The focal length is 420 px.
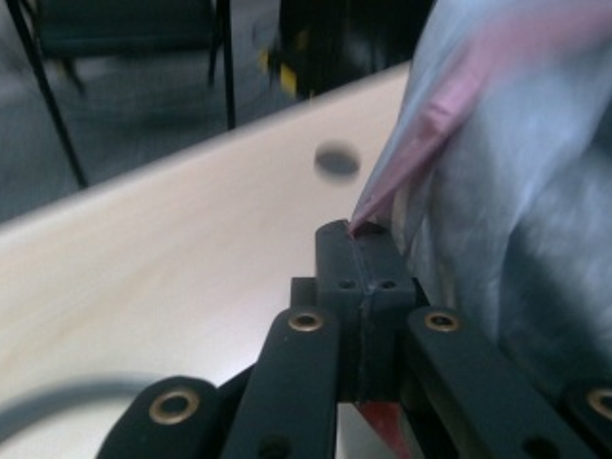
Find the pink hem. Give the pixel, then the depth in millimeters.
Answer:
[419, 144], 96 millimeters

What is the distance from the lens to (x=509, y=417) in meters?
0.051

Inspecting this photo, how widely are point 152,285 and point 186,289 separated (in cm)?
2.7

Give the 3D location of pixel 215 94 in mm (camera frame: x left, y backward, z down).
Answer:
(310, -1413, -461)

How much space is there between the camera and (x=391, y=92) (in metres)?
0.509

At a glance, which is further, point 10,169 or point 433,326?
point 10,169

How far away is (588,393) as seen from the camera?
0.058 metres

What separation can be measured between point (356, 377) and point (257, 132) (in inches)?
15.07

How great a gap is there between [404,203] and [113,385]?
0.253m

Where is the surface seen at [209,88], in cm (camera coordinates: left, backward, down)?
(33.3, -142.6, -48.5)

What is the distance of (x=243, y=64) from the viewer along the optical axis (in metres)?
1.534

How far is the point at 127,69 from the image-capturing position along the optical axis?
1.420m

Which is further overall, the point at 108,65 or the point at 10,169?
the point at 108,65

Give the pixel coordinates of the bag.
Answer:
(574,192)

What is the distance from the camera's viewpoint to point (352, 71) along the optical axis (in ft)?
4.849

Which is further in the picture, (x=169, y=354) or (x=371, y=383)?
(x=169, y=354)

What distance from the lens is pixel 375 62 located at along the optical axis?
147.5 cm

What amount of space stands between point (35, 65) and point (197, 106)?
53.1cm

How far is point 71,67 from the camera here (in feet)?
4.251
